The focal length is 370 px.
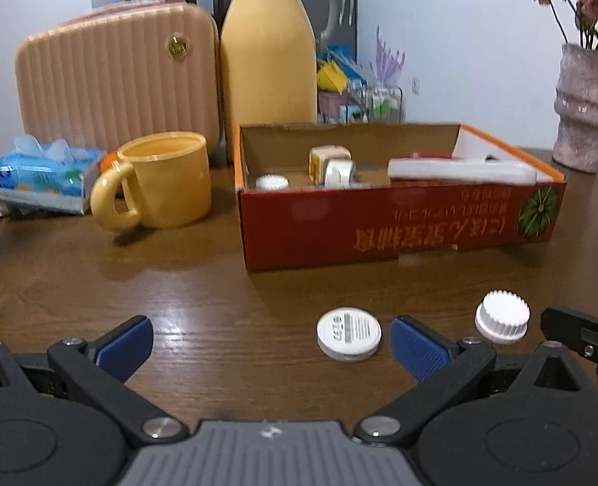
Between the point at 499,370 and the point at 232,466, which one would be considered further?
the point at 499,370

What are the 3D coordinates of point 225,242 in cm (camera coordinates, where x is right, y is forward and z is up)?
(-6.7, 34.0, 0.1)

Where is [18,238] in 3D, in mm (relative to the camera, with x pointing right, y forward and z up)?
(-319, 339, 2)

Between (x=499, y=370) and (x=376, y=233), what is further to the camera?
(x=376, y=233)

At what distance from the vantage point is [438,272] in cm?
29.6

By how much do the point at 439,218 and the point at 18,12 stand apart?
10.191ft

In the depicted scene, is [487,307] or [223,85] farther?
[223,85]

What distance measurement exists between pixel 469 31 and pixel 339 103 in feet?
4.296

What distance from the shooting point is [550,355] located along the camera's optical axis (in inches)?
3.29

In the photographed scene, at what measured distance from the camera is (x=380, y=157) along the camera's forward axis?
500 mm

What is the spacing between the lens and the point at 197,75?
1.436 ft

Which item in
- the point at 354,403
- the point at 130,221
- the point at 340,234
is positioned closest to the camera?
the point at 354,403

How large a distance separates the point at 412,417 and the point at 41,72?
0.562 meters

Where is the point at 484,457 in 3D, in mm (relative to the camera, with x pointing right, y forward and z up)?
(32, 50, -36)

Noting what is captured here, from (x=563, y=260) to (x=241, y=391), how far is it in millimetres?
324

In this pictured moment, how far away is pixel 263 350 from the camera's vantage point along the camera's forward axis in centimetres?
22.6

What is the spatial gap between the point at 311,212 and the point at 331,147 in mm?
210

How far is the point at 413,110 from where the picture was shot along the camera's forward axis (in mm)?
1857

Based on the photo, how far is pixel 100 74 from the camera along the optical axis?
1.342 ft

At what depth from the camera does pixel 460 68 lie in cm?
133.5

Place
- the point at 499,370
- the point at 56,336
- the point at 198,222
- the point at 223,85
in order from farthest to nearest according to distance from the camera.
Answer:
the point at 223,85
the point at 198,222
the point at 56,336
the point at 499,370

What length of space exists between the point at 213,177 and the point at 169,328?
285mm

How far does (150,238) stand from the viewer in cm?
34.4
